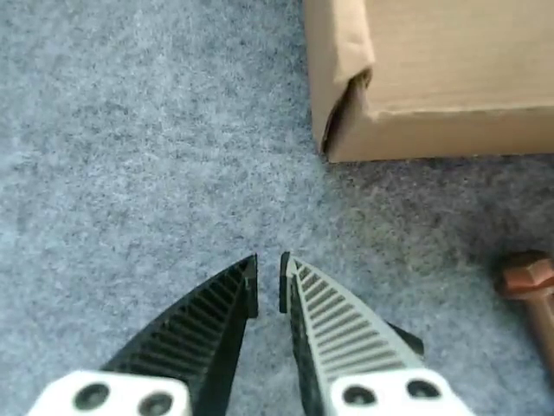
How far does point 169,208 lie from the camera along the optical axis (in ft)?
0.41

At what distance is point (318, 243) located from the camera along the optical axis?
125 mm

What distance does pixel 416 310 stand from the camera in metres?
0.12

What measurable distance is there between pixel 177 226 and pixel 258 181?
1.17 inches

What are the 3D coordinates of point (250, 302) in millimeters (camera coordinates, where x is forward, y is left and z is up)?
(114, 6, -29)

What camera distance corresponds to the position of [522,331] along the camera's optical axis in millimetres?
122

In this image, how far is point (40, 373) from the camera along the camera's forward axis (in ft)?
0.41

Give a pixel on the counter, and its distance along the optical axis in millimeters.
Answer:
(130, 130), 128 millimeters

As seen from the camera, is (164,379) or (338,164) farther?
(338,164)

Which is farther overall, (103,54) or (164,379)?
(103,54)

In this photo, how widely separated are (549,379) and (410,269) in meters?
0.05

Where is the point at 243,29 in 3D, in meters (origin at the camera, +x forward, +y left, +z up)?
(0.130, 0.009, 0.058)

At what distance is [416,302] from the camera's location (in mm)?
124

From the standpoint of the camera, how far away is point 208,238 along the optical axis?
0.13 meters

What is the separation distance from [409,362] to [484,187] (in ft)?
0.23

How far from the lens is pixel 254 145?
127 millimetres
